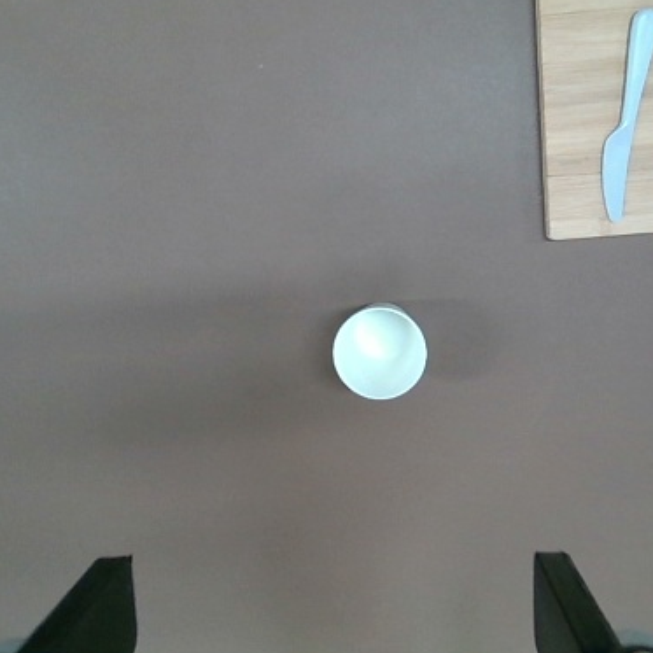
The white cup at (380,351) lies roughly 419mm from the fingertips.
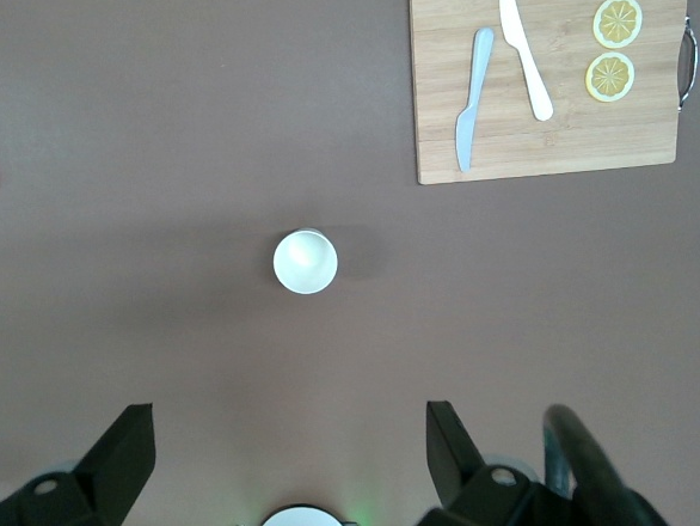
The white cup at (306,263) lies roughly 419mm from the fingertips.
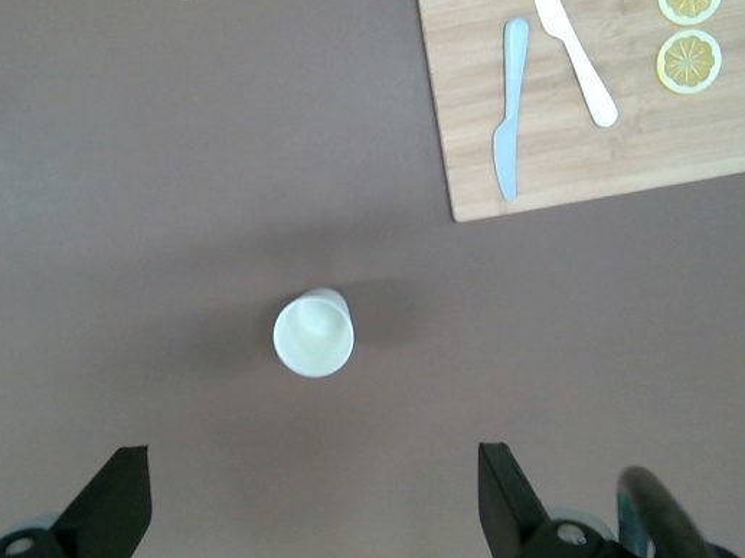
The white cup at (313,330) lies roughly 394mm from the fingertips.
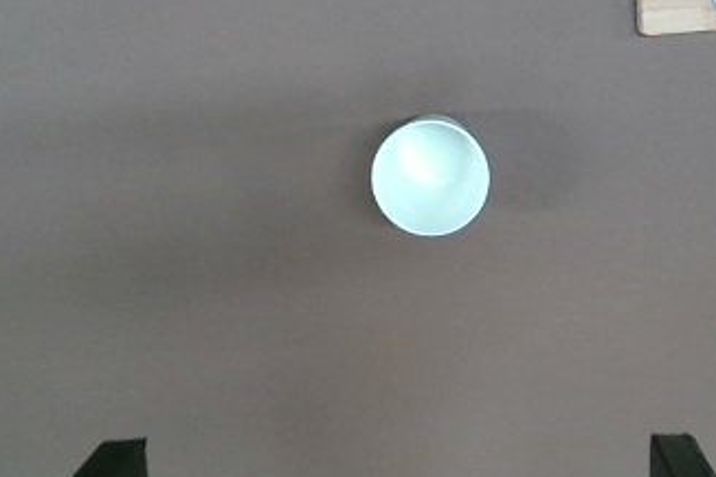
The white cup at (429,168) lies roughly 420mm from the fingertips.
